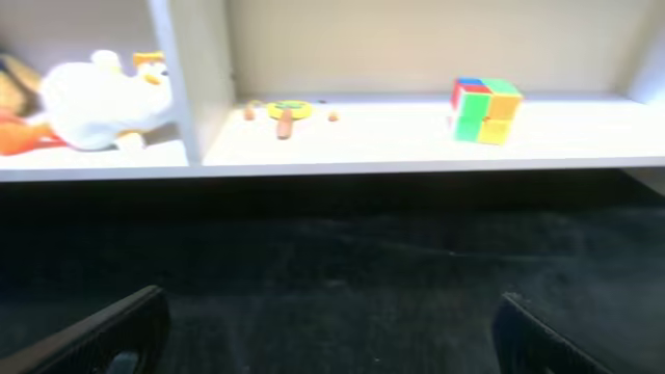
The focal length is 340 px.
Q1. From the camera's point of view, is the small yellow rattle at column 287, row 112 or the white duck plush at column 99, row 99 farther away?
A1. the small yellow rattle

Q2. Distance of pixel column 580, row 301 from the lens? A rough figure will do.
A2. ~27 cm

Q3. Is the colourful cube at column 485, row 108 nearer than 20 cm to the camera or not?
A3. no

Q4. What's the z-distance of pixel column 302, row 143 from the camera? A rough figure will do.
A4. ~33 cm

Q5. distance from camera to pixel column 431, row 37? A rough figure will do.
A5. ~43 cm

